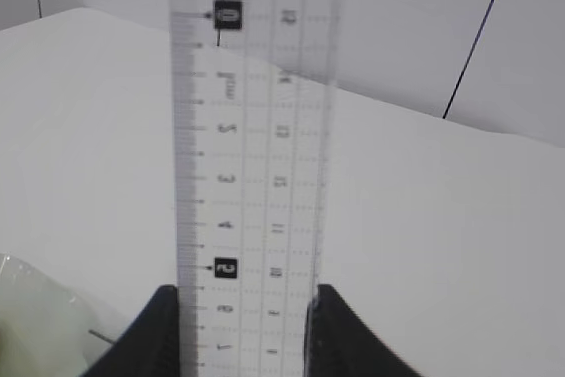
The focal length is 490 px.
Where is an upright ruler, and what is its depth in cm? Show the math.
Pixel: (251, 205)
Edges: (177, 220), (321, 220)
Apparent span = 321 − 177 = 144 px
Actual span ≈ 3.1 cm
Depth = focal length × actual span ÷ apparent span = 490 × 3.1 ÷ 144 = 10.5 cm
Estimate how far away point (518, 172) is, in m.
0.632
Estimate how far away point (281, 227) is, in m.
0.103
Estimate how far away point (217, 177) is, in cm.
9.9
